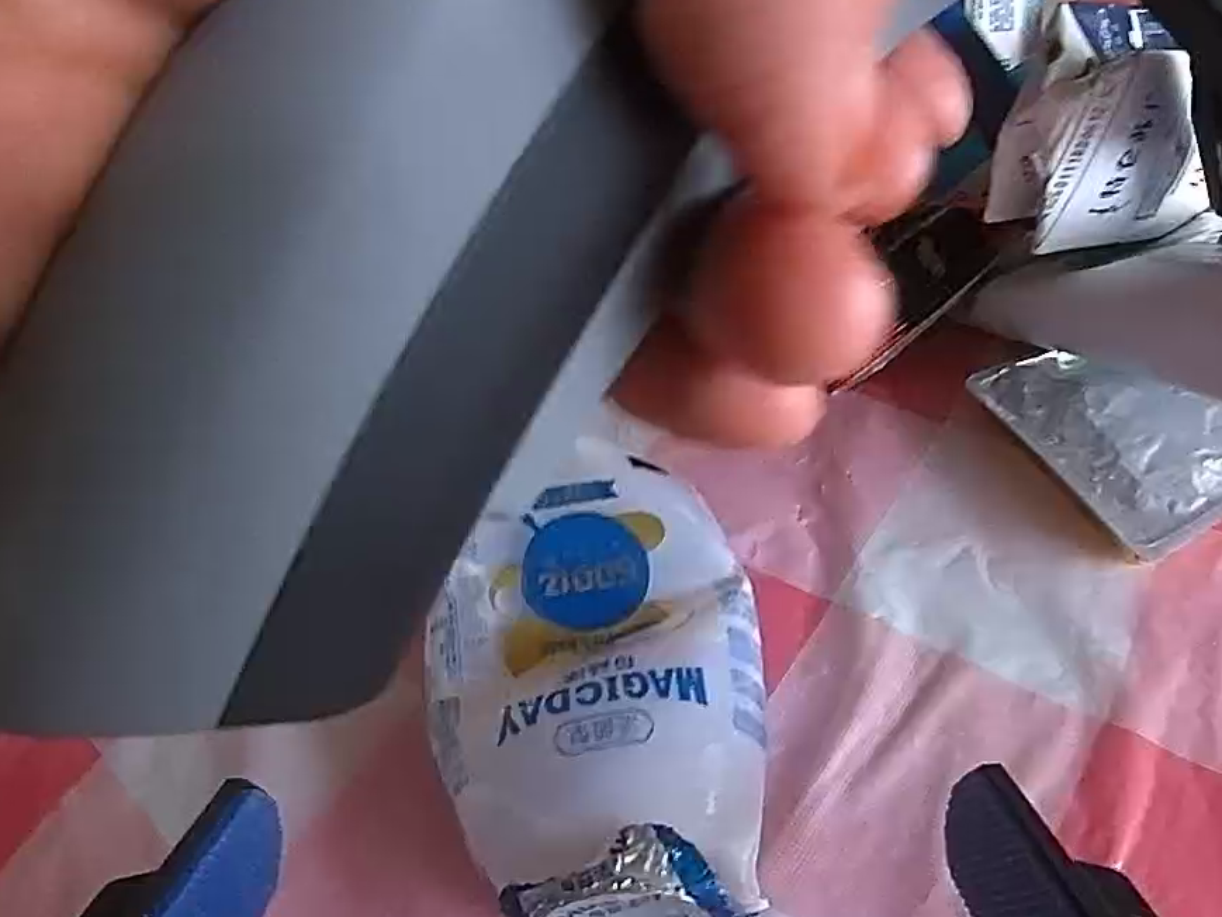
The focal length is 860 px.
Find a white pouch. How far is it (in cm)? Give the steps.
Pixel: (596, 670)
Edges: (427, 716), (760, 672)
Size in the image = sqrt((760 - 427)^2 + (716 - 672)^2) = 336 px
True size: about 5.5 cm
Depth = focal length * true size / size in the image = 860 * 5.5 / 336 = 14.1 cm
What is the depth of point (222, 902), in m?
0.102
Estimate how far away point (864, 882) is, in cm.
12.2
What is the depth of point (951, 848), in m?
0.110
